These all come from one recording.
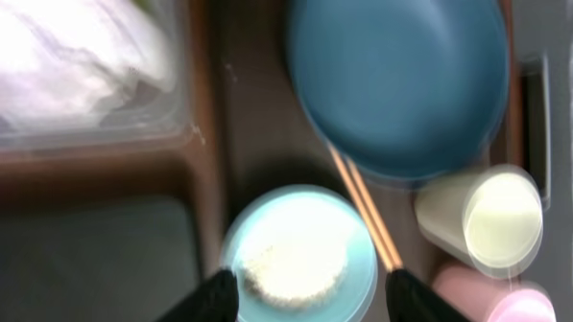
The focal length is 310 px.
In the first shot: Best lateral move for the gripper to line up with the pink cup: right.
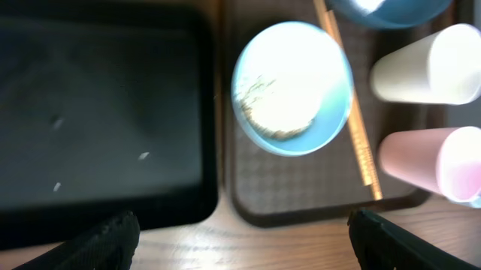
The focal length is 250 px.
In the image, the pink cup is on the right.
